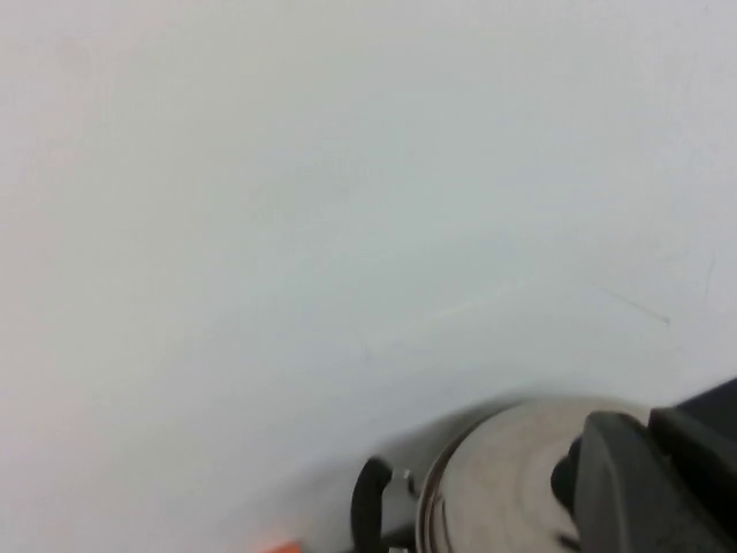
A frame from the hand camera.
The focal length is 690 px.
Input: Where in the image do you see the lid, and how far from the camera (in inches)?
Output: (508, 472), 18.3in
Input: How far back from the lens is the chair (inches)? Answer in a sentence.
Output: I can't tell, because I don't see any chair.
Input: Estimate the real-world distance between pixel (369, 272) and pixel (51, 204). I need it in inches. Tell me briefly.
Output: Just about 7.7in.
